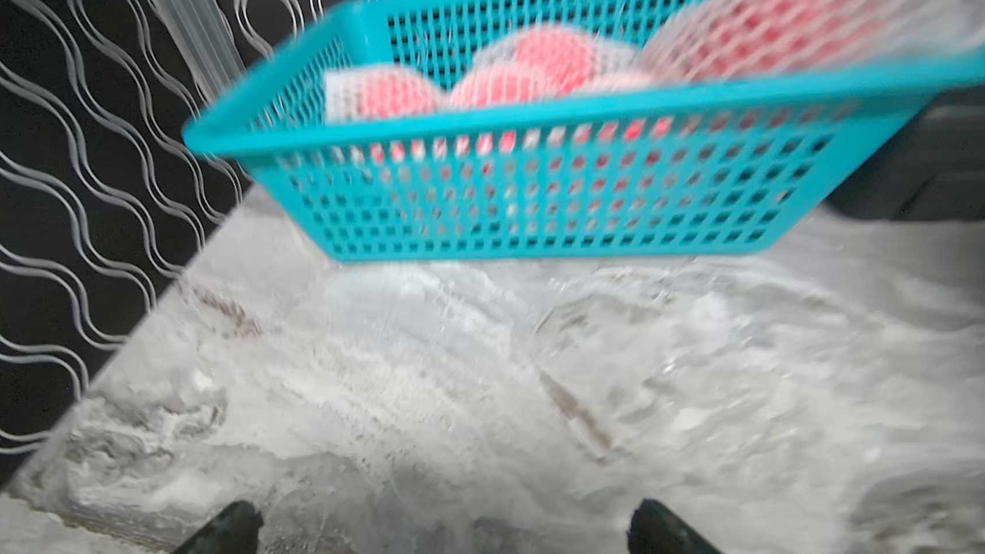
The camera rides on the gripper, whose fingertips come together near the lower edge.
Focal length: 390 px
### What translation, sideways and vertical only, points the jaws at the teal basket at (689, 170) in millimeters? No need to be exact.
112mm to the right, 60mm up.

### Distance from the jaw tips to the teal basket along the approach axis in millimeters? No need to be exact.
126mm.

